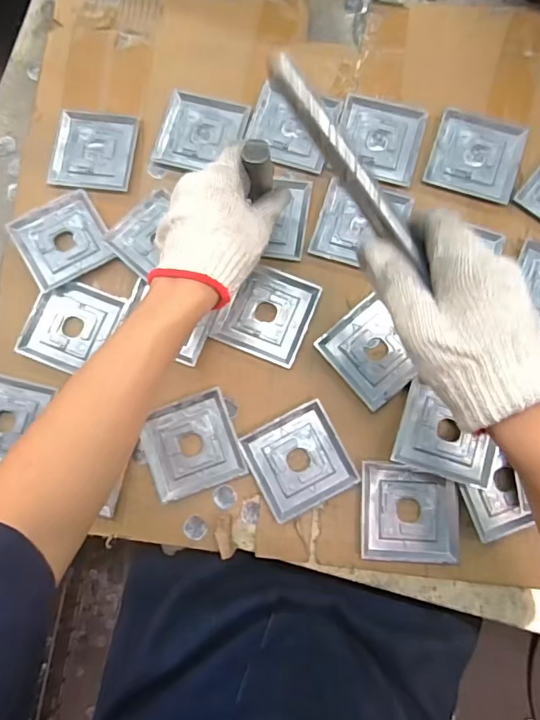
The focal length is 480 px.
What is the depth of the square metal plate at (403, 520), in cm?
45.4
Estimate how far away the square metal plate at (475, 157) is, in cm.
51.5
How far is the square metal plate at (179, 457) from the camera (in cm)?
47.8
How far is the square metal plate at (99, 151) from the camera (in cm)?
53.4
